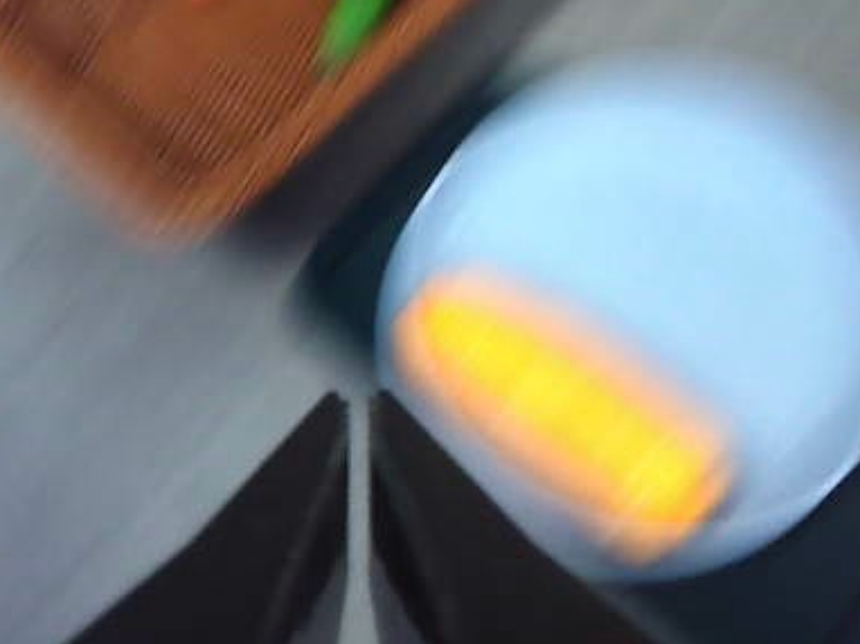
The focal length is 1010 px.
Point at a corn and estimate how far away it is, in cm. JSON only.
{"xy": [561, 413], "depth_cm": 37.7}
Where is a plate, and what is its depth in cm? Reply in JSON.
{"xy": [719, 206], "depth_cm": 46.1}
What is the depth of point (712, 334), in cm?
43.0
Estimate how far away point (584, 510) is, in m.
0.38
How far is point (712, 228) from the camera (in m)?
0.46
